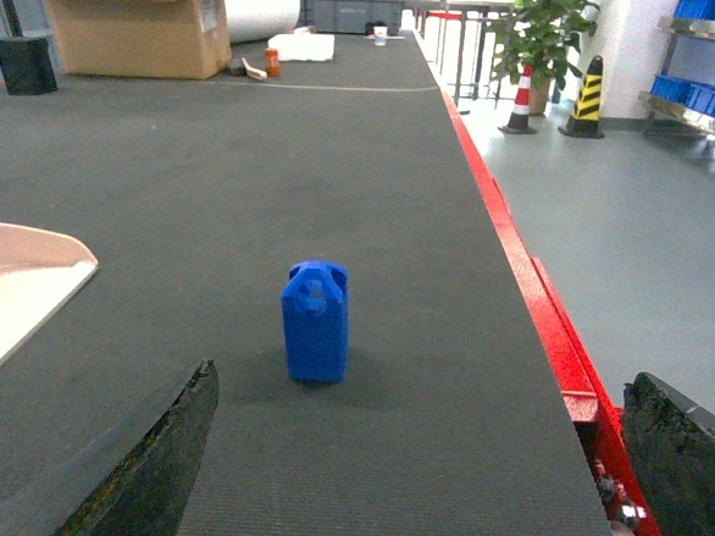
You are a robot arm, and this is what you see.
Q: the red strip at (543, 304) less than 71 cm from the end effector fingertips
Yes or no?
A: yes
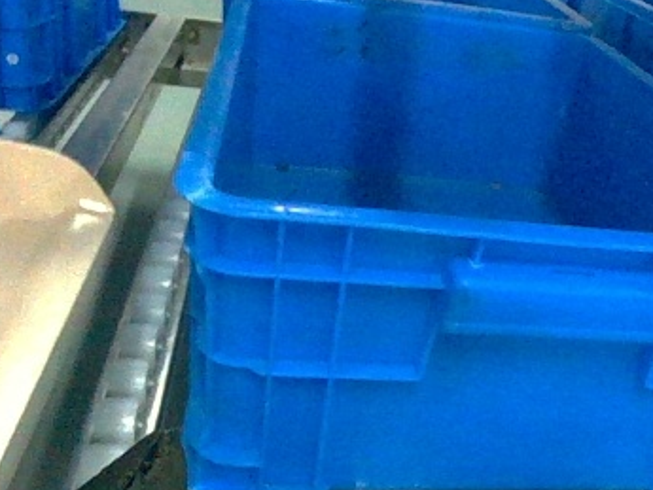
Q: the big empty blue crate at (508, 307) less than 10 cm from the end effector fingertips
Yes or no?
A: no
